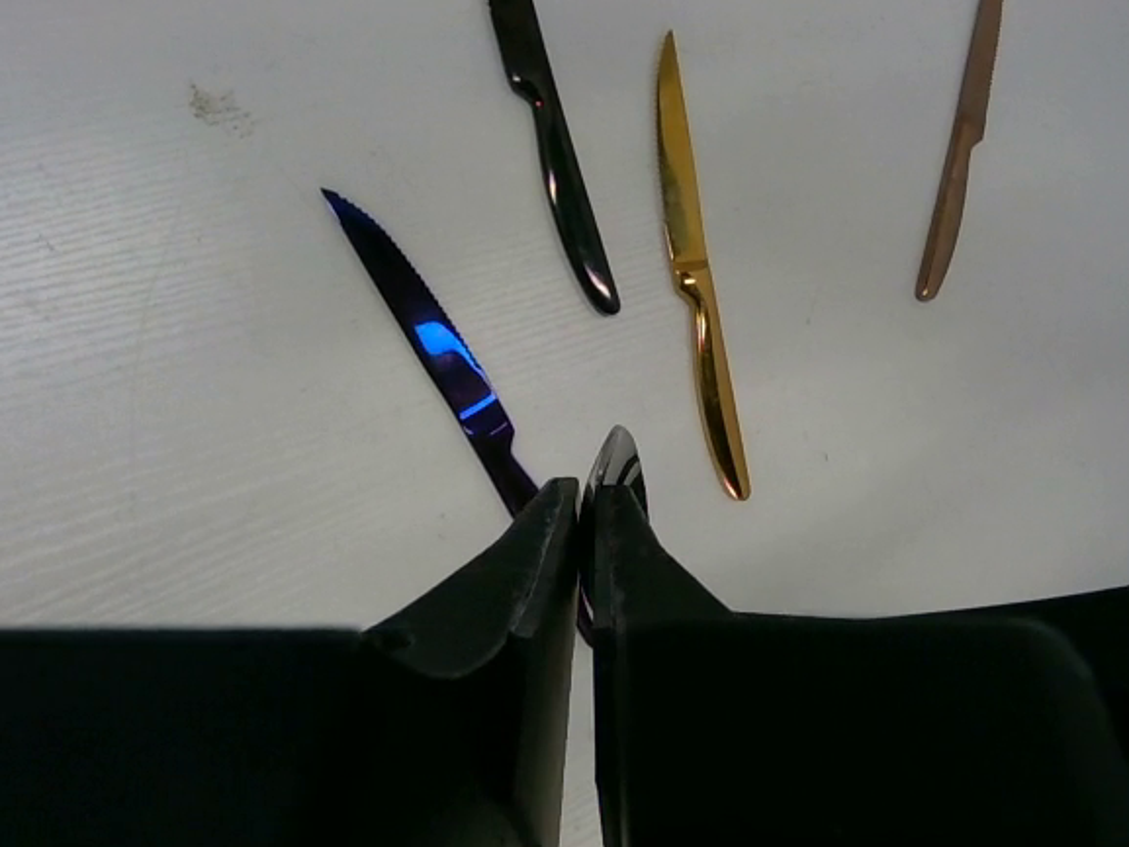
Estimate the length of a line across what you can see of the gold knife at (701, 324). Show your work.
Actual size ≈ 19.4 cm
Edges: (659, 71), (731, 496)
Size in pixels = √((731 − 659)² + (496 − 71)²) = 431 px
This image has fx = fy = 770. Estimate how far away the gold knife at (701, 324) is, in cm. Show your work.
Distance from the camera = focal length × actual size ÷ size in pixels = 770 × 19.4 ÷ 431 = 34.7 cm
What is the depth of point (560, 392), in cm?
32.2
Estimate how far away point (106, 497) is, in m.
0.254
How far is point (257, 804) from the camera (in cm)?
2.9
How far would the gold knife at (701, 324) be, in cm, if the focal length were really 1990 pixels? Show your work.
Distance from the camera = focal length × actual size ÷ size in pixels = 1990 × 19.4 ÷ 431 = 89.6 cm
